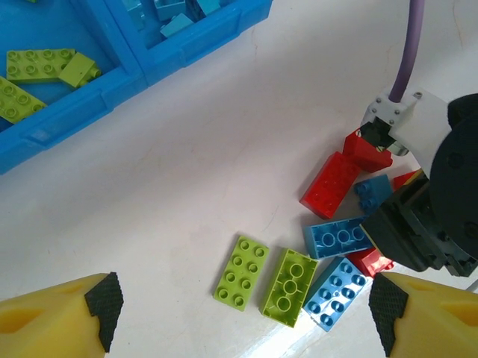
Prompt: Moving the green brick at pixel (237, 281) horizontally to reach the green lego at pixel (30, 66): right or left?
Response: left

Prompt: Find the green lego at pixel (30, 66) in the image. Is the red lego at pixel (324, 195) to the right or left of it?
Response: right

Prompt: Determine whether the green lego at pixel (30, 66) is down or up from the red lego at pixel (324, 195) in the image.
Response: up

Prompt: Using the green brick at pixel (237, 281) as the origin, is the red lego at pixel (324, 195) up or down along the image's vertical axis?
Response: up

